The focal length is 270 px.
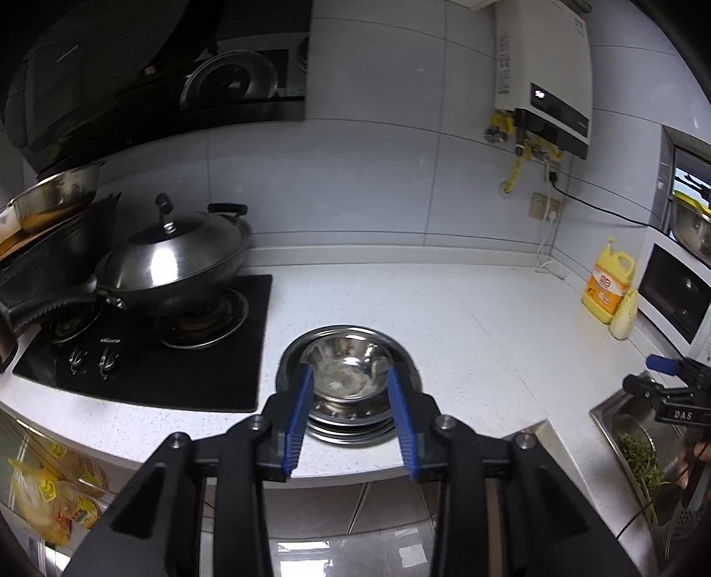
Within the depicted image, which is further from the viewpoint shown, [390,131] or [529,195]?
[529,195]

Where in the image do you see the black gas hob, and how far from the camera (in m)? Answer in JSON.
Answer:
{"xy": [142, 360], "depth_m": 0.379}

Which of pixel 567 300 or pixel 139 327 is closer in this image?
pixel 139 327

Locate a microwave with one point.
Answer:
(676, 298)

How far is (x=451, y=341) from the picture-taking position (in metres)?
0.492

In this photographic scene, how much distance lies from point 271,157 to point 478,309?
0.612m

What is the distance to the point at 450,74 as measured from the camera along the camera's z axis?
0.512m

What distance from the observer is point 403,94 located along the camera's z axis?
1.768ft

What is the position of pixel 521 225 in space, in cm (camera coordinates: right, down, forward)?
(58.4, -25.3, 79.4)

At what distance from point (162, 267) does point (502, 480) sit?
1.430ft

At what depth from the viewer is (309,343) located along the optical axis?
40.6 cm

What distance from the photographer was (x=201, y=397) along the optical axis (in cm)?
34.0

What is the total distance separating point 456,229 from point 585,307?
521 mm

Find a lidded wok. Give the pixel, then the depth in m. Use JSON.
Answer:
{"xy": [173, 262], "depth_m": 0.342}

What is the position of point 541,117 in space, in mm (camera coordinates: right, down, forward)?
(478, -458, 452)

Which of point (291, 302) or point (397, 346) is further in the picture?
point (291, 302)

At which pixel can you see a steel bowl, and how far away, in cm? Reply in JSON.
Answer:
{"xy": [347, 362], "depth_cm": 41.7}

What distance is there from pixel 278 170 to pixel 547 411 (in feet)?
2.476

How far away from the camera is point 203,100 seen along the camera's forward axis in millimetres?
427

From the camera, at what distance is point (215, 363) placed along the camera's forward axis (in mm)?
400

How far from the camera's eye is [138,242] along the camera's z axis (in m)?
0.346
